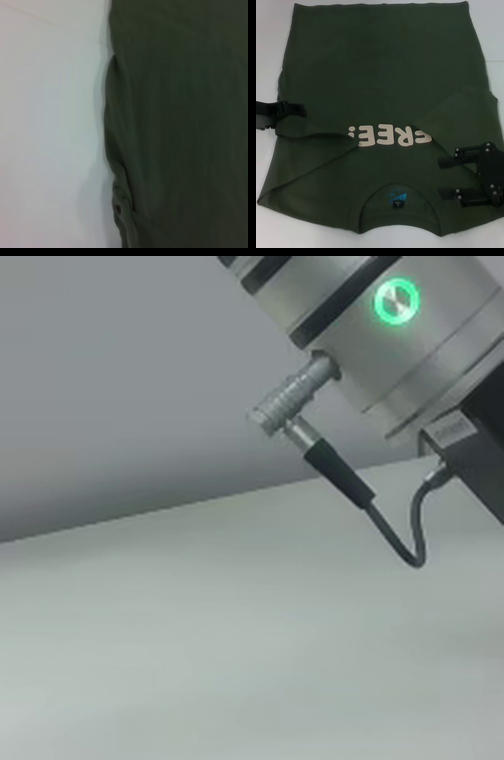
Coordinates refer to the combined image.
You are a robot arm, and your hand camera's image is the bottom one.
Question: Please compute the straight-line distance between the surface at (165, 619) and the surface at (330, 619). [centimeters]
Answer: About 8.0 centimeters.

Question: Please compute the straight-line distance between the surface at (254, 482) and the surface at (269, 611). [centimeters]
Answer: About 18.3 centimeters.

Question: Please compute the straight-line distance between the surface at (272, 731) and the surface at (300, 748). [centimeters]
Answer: About 1.9 centimeters.

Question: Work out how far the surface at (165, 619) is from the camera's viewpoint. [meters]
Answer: About 0.733 meters.

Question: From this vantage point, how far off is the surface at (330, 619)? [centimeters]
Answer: About 71.2 centimeters.

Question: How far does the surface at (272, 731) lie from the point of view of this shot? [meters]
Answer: About 0.622 meters.

